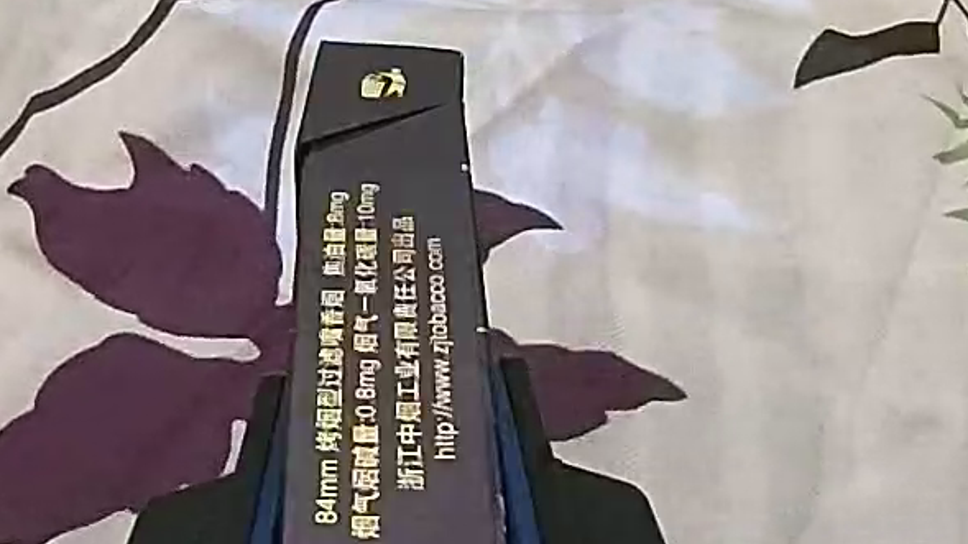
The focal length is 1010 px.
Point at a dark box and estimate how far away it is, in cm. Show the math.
Location: (388, 419)
Edge pixels: (293, 389), (488, 389)
Apparent size = 488 - 293 = 195 px
Real size ≈ 2.1 cm
Distance from the camera = focal length × real size / apparent size = 1010 × 2.1 / 195 = 10.9 cm
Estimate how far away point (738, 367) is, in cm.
17.1
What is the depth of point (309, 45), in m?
0.233
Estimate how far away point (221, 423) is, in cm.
16.0
